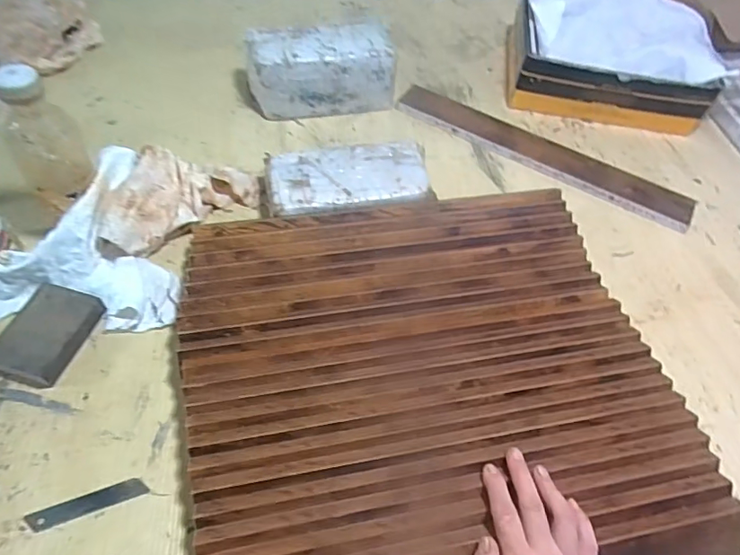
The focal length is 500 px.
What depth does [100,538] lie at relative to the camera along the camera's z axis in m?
0.44

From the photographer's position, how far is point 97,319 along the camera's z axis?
0.56m

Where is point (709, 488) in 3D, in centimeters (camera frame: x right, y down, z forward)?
(30.5, 18.9, 45.2)

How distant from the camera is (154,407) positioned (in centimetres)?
51.5

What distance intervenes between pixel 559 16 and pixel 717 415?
0.64 meters

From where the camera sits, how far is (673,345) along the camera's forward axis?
0.60m

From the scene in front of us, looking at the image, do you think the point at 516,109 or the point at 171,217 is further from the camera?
the point at 516,109

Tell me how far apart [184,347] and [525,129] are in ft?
2.11

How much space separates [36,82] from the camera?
1.586 feet

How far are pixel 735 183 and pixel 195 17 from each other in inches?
38.87

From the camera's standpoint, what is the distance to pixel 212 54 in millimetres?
882

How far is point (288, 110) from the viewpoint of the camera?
779 millimetres

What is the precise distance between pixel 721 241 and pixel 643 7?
1.383 feet

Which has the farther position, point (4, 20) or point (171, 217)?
point (4, 20)

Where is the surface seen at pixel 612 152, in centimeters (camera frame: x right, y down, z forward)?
(38.9, -20.1, 80.7)

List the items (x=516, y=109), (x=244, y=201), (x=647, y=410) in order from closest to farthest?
1. (x=647, y=410)
2. (x=244, y=201)
3. (x=516, y=109)

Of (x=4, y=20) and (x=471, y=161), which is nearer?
(x=471, y=161)

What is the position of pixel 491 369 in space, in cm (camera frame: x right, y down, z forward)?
(12.1, 9.1, 50.1)

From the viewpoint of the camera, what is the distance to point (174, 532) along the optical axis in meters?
0.45

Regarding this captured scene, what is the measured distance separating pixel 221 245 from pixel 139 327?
12.7cm

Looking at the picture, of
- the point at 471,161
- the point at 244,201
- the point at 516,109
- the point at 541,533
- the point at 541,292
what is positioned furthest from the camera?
the point at 516,109

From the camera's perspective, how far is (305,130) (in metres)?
0.79

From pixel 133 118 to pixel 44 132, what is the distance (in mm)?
279
